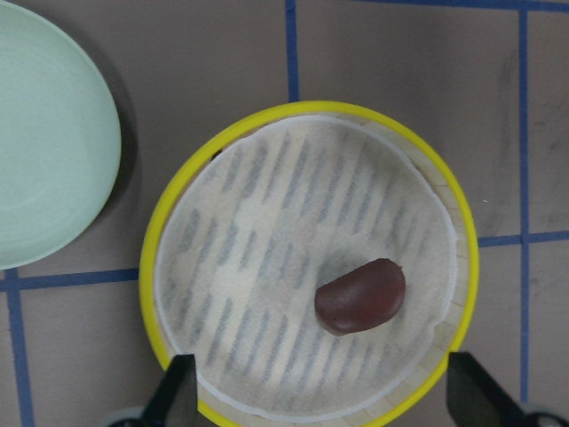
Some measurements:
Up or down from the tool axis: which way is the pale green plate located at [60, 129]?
up
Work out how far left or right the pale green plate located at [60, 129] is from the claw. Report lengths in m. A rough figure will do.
0.19 m left
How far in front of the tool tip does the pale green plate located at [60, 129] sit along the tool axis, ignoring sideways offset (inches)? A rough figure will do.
7 in
